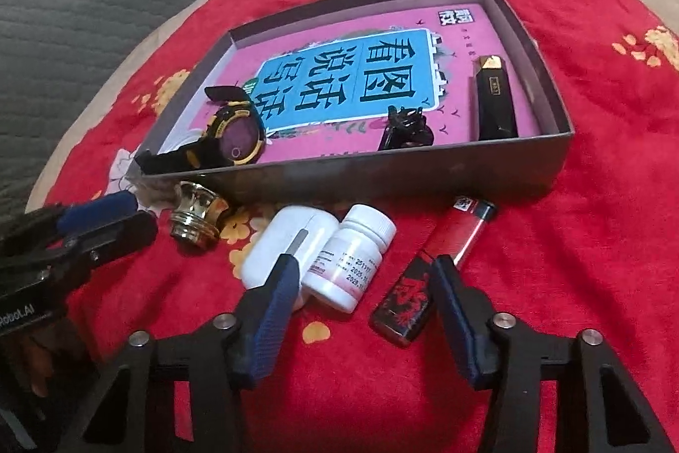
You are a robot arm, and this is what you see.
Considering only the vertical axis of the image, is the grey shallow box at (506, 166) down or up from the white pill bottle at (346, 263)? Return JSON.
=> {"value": "up"}
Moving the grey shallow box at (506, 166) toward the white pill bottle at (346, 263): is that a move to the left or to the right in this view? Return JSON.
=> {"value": "left"}
